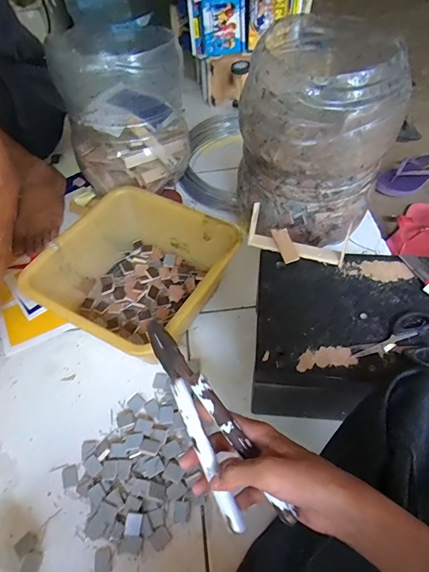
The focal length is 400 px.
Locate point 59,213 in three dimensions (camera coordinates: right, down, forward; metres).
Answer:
(-0.330, -0.153, 0.848)

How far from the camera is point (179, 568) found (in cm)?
47.4

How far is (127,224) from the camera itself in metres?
0.752

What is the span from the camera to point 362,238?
784 millimetres

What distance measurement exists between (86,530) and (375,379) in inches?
16.10

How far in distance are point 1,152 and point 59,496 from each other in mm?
480

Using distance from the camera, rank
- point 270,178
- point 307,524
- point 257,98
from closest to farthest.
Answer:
point 307,524, point 257,98, point 270,178

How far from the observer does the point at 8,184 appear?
0.561 metres

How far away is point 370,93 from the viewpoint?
0.539 m

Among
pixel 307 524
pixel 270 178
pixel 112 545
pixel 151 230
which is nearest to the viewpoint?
pixel 307 524

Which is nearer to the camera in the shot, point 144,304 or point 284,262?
point 284,262

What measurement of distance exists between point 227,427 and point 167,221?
0.427 metres

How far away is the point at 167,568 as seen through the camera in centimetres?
47.4

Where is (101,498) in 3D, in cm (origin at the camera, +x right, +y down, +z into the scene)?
(-14.8, 27.8, 51.3)

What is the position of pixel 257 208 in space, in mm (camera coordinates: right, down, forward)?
(63, -115, 596)

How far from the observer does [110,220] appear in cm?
71.7

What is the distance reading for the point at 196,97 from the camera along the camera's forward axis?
1.113 m

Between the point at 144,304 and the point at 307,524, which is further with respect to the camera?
the point at 144,304

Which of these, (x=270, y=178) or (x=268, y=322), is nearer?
(x=268, y=322)

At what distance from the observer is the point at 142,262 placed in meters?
0.732

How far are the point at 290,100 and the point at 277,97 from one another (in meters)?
0.018

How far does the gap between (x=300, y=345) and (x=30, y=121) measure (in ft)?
2.028

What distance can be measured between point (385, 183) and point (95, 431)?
88.6 centimetres
